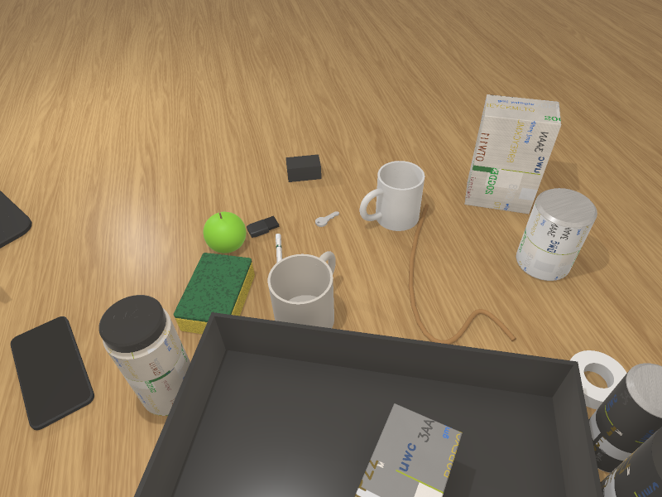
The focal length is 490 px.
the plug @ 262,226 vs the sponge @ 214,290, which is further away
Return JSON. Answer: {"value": "plug"}
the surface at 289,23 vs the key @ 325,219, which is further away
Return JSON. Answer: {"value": "surface at 289,23"}
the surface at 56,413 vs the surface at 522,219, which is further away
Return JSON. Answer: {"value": "surface at 522,219"}
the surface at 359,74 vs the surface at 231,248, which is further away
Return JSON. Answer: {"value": "surface at 359,74"}
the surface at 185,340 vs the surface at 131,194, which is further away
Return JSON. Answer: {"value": "surface at 131,194"}
